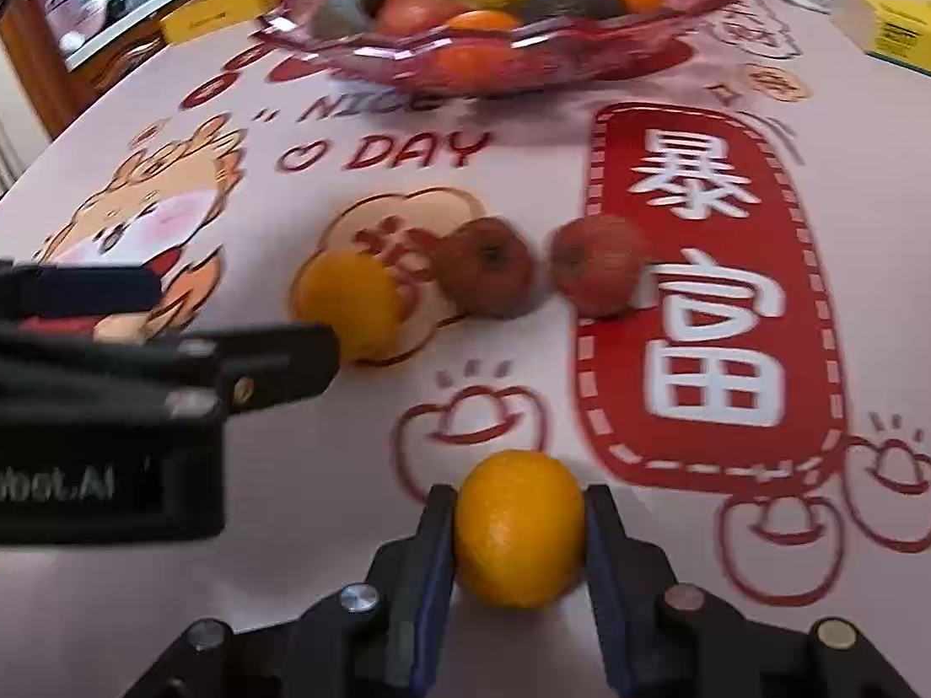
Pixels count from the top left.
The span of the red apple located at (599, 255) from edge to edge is 3 centimeters.
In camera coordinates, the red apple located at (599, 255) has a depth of 15 centimeters.
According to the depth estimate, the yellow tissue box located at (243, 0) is 46 centimeters from the camera.
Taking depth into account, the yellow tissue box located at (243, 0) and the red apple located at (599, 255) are 65 centimeters apart.
